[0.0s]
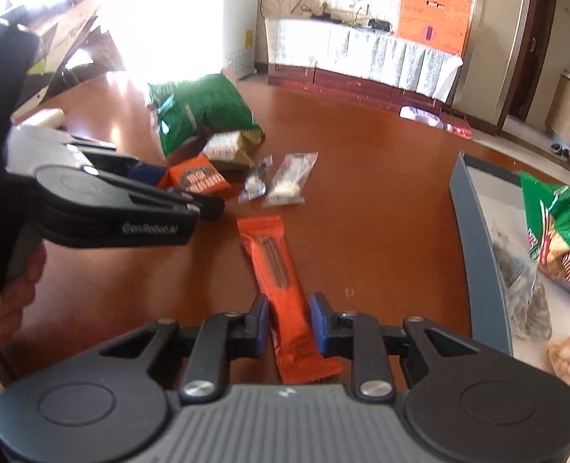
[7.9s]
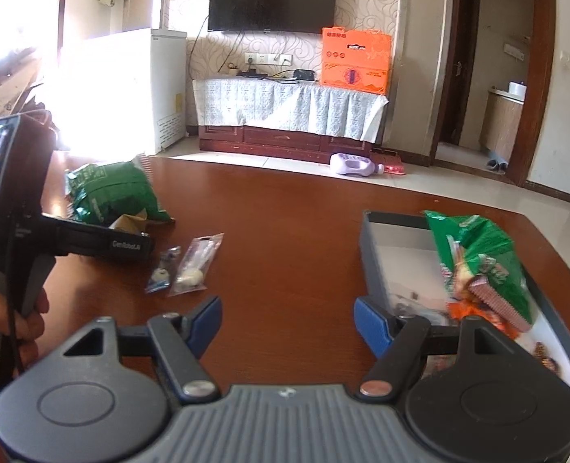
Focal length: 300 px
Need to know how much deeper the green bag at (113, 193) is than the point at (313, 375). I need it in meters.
0.10 m
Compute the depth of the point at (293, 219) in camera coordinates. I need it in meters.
0.39 m
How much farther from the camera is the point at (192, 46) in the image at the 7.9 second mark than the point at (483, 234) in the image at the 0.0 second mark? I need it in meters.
1.85 m
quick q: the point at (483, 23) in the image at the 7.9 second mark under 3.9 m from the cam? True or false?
true
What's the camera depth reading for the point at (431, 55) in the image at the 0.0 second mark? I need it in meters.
1.39 m
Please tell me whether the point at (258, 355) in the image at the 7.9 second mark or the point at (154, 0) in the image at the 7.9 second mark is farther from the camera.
the point at (154, 0) in the image at the 7.9 second mark
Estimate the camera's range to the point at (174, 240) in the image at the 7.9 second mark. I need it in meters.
0.33 m
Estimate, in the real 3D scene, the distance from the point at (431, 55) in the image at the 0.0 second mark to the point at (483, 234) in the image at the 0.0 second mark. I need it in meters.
1.73 m
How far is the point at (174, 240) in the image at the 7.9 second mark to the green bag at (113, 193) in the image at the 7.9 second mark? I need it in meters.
0.09 m
